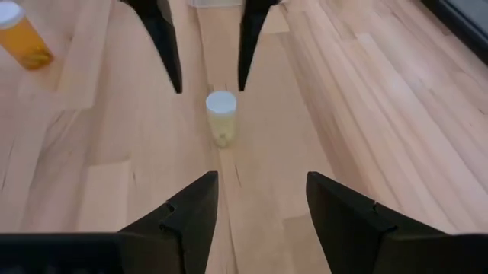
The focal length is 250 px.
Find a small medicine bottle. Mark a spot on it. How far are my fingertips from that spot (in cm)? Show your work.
Where the fingertips would meet: pixel (266, 181), depth ≈ 10.9 cm
Small medicine bottle: pixel (221, 115), depth ≈ 22.4 cm
Forward = object depth - fingertip depth = 22.4 - 10.9 = 11.5 cm
Right of the fingertips ≈ -3.0 cm
Down from the fingertips ≈ -4.0 cm
Straight-line distance = √(forward² + right² + down²) = √(11.5² + (-3.0)² + (-4.0)²) = 12.5 cm
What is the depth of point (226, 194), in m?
0.239
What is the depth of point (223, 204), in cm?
23.4
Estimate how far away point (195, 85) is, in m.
0.315
